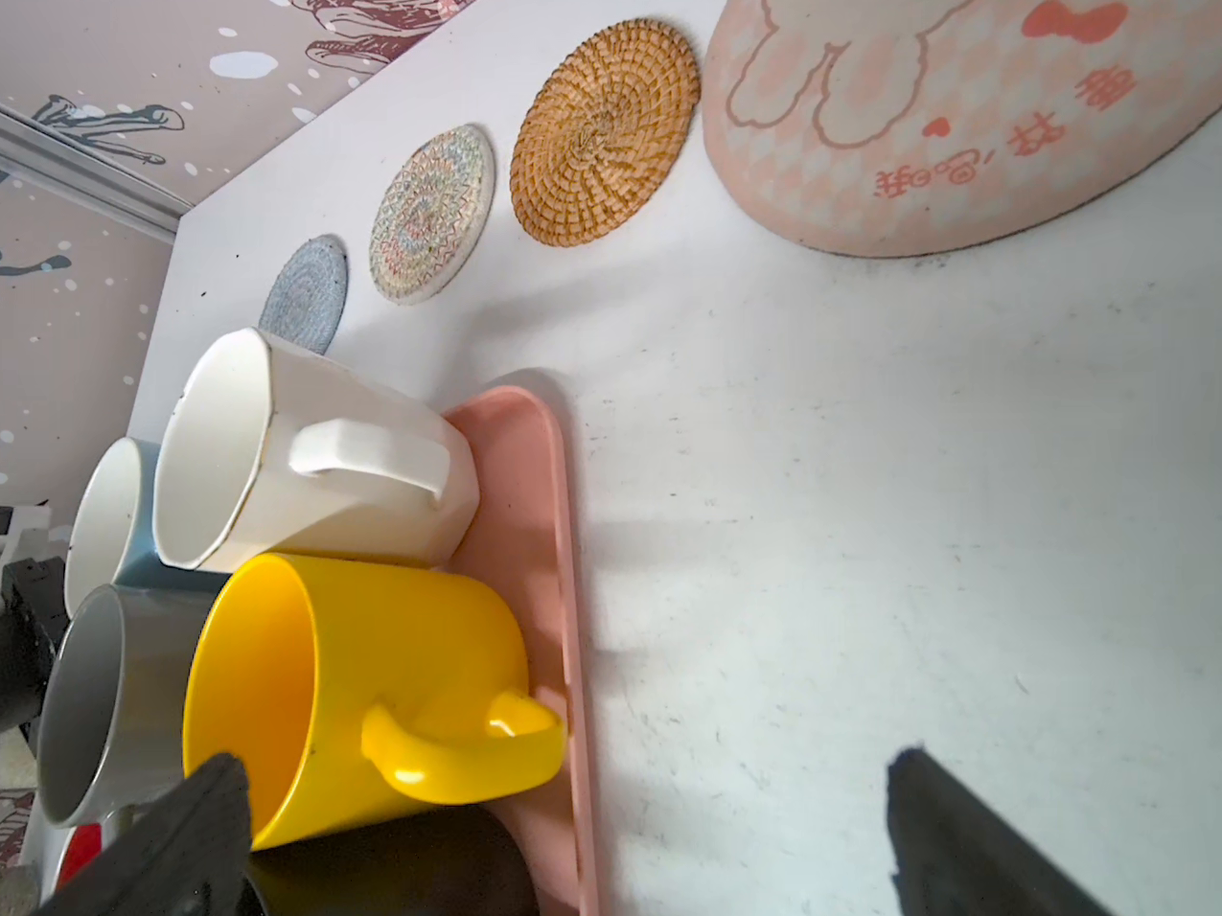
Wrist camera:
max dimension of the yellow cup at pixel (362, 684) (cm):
11.7
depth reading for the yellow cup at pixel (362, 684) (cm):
18.7
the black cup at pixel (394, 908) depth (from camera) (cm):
19.2
